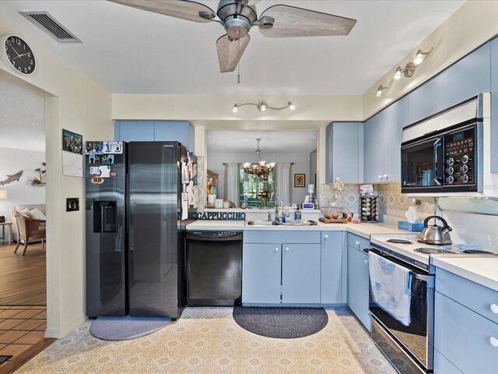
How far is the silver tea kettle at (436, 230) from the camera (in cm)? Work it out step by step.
Opposite edges: (418, 240), (451, 240)
True span ≈ 24.8 cm
Span in the image = 451 - 418 = 33 px
Focal length ≈ 270 px
Depth = focal length * true span / span in the image = 270 * 24.8 / 33 = 202.9 cm
